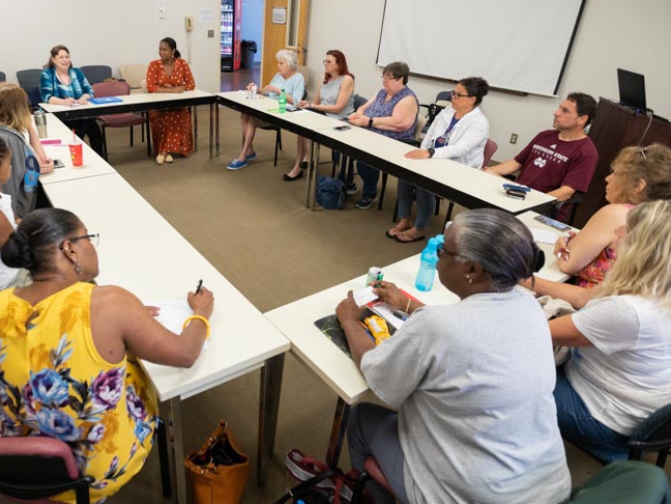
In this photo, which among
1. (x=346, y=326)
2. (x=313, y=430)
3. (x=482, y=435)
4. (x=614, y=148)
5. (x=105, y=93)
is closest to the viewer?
(x=482, y=435)

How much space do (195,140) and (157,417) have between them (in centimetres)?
456

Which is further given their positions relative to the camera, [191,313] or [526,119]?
[526,119]

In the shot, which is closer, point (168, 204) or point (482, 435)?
point (482, 435)

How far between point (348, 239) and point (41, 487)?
2.98 meters

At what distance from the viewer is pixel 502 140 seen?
578 centimetres

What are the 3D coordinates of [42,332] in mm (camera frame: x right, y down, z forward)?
(-678, 186, 1051)

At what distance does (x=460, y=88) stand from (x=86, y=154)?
266 cm

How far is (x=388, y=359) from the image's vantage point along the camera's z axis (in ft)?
3.97

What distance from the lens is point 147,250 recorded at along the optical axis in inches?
78.2

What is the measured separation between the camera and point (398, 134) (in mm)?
4273

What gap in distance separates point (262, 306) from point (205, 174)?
2.52m

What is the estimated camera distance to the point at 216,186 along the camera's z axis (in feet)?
15.3

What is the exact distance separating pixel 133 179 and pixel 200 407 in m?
3.21

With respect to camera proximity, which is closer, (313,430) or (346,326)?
(346,326)

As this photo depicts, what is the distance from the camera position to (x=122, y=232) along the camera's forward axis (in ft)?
6.96

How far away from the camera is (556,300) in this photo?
1885 millimetres

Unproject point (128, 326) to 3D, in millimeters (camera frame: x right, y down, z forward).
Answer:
(-512, 183, 1129)

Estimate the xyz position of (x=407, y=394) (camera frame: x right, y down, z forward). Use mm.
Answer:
(186, 371, 1218)

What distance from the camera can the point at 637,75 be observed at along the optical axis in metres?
3.75

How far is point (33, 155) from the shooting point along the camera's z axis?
8.21 ft

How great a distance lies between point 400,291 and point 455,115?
2.23 meters

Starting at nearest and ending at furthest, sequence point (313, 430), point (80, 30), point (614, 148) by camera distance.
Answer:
1. point (313, 430)
2. point (614, 148)
3. point (80, 30)
